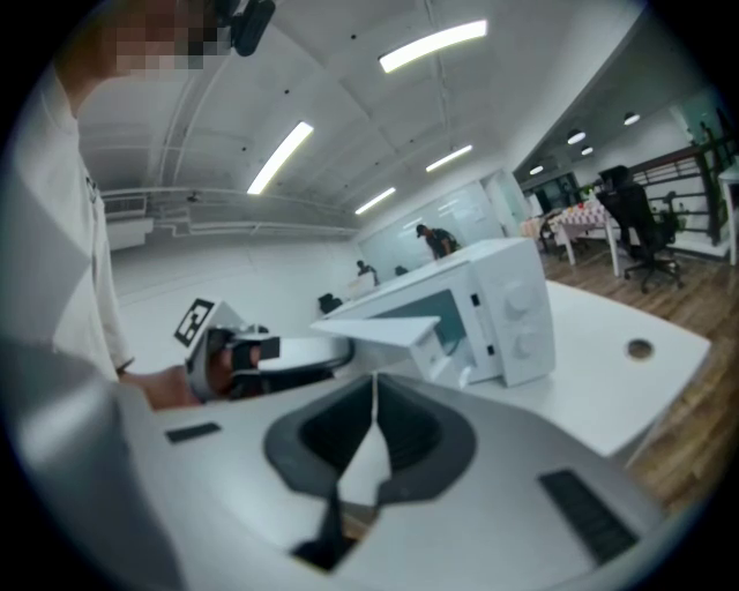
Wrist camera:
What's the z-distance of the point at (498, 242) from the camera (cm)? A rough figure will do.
28 cm
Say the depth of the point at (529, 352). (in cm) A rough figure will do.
22 cm
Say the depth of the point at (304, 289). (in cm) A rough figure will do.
366 cm
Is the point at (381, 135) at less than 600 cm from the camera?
yes
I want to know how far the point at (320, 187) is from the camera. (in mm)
3996 mm
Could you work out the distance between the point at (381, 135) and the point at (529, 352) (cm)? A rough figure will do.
439 cm
